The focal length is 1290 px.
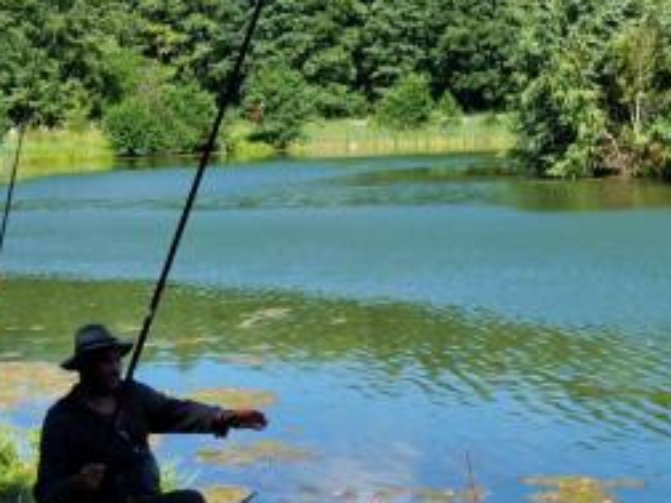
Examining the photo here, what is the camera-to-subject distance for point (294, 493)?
955 centimetres

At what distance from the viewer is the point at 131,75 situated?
7375 cm

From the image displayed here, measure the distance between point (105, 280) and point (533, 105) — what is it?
24225 millimetres

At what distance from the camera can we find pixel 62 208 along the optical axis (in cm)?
3706

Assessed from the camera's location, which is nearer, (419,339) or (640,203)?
(419,339)

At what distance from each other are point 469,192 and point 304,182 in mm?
9730

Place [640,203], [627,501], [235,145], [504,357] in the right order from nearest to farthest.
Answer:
[627,501]
[504,357]
[640,203]
[235,145]

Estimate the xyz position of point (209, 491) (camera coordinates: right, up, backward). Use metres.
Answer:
(-0.94, -1.78, -9.51)

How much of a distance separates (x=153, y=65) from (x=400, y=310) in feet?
198

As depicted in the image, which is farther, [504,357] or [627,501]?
[504,357]

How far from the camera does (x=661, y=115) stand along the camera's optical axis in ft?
130

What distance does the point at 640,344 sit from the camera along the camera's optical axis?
14899mm

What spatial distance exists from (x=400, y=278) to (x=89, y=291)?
16.7ft

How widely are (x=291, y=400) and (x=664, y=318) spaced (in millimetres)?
5936

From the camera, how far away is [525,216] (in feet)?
97.7

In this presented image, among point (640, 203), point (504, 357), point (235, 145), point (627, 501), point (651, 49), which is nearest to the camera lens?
point (627, 501)

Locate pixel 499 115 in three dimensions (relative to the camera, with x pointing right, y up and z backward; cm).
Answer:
(935, 779, -7491)

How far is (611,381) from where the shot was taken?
1309cm

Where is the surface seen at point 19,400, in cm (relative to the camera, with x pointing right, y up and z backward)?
(-316, -149, -1270)

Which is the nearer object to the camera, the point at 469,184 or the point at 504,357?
the point at 504,357

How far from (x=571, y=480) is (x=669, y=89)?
31.9 meters

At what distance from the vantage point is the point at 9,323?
17888 millimetres

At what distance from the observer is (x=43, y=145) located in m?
66.7
